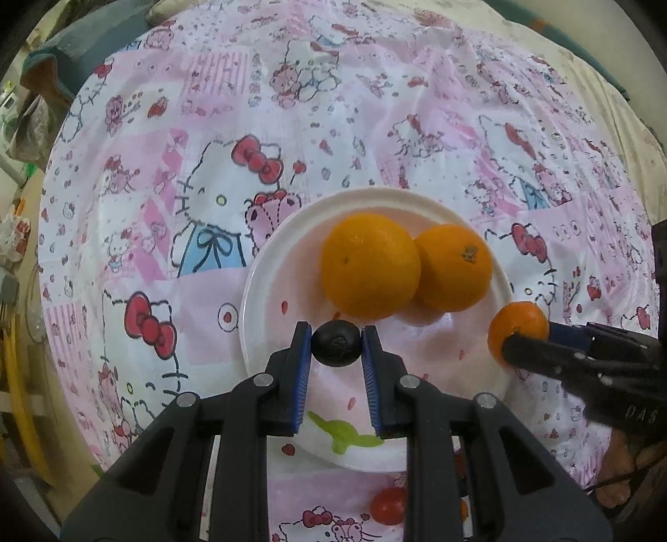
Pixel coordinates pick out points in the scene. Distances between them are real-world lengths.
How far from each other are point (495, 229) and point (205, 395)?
0.268m

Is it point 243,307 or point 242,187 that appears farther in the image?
point 242,187

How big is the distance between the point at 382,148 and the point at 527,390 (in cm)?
25.5

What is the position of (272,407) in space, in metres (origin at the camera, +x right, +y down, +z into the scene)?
(-0.019, 0.044, 0.070)

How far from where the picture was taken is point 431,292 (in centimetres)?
15.5

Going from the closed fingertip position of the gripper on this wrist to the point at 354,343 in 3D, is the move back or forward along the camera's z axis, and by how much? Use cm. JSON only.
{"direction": "back", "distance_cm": 2.0}

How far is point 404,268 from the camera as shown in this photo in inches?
5.47

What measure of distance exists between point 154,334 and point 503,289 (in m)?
0.258

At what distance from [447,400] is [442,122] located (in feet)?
0.932

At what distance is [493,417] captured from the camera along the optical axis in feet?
0.181

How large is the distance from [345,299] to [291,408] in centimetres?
8.3

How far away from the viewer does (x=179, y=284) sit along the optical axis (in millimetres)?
155

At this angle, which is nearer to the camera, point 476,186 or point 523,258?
point 523,258

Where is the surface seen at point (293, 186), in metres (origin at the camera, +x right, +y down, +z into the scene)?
(-0.033, -0.063, 0.193)

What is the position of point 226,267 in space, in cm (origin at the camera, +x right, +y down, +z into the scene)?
(-7.3, 0.0, 16.4)

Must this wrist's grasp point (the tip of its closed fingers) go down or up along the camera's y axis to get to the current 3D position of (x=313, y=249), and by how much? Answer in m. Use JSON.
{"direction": "up", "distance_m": 0.047}

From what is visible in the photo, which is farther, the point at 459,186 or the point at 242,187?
the point at 459,186

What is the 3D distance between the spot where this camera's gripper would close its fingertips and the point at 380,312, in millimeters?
32

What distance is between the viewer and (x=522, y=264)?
0.190m

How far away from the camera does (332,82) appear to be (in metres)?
0.230

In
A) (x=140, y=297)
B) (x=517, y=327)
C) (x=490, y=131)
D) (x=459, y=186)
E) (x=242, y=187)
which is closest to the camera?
(x=517, y=327)

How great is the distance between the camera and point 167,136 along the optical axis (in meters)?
0.196

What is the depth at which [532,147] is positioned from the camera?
0.782 ft

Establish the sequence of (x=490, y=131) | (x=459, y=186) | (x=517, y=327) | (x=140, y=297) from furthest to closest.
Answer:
1. (x=490, y=131)
2. (x=459, y=186)
3. (x=140, y=297)
4. (x=517, y=327)

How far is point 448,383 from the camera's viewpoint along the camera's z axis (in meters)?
0.163

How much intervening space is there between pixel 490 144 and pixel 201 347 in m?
0.346

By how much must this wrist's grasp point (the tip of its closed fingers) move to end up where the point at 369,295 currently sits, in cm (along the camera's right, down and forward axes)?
(1.9, -1.9, 0.8)
